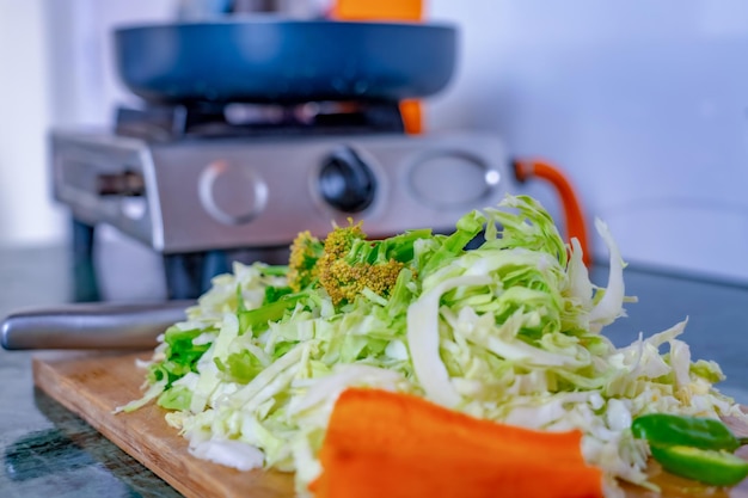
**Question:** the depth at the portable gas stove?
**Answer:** 107.7 cm

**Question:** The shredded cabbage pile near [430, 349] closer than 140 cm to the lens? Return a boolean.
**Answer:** True

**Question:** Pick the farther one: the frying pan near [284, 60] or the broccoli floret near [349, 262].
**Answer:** The frying pan

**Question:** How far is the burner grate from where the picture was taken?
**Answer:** 116.7 cm

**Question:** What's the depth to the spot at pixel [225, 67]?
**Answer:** 107.5 cm

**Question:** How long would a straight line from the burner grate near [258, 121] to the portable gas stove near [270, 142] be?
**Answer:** 9.4 cm

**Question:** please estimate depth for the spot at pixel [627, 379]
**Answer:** 75.1 cm

